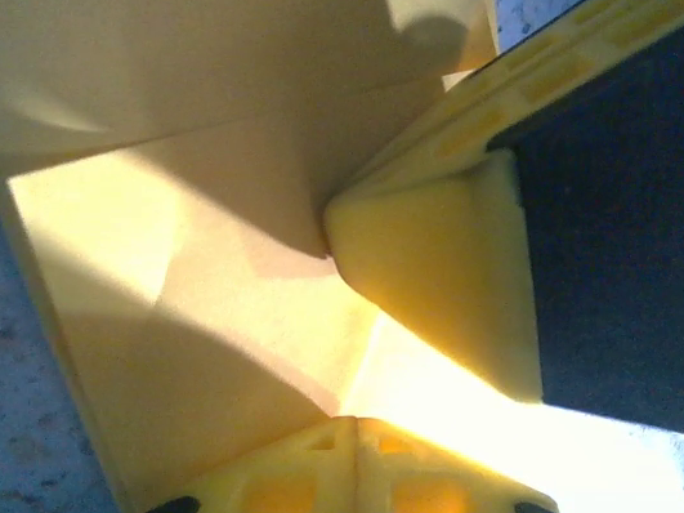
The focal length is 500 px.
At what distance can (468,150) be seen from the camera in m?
0.058

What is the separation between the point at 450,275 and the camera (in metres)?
0.063

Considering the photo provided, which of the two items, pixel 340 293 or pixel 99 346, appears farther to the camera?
pixel 340 293

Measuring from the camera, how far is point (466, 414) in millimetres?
114

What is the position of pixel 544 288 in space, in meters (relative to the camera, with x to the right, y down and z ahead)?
(0.023, 0.004, 0.056)

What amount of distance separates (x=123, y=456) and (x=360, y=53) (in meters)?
0.074

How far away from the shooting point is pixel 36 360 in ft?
0.208

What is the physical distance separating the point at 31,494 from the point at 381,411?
59mm

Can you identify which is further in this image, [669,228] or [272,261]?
[272,261]

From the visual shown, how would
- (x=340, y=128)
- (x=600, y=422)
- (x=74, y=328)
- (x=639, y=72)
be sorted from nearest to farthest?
(x=639, y=72), (x=74, y=328), (x=340, y=128), (x=600, y=422)

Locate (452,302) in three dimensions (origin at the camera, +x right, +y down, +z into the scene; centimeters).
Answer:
(1.4, 0.6, 6.5)

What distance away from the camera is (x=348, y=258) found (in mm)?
82

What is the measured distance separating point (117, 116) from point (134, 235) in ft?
0.051

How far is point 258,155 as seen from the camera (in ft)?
0.255

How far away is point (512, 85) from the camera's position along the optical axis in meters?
0.068

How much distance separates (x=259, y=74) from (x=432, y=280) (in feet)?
0.133

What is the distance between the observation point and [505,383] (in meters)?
0.065

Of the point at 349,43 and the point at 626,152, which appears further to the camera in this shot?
the point at 349,43

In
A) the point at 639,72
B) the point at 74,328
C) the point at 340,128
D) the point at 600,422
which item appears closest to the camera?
the point at 639,72

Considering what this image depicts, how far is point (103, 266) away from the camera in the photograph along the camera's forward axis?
0.067 m

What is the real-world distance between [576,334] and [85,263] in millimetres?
62

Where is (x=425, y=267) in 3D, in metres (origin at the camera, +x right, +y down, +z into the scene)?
(0.011, 0.001, 0.066)
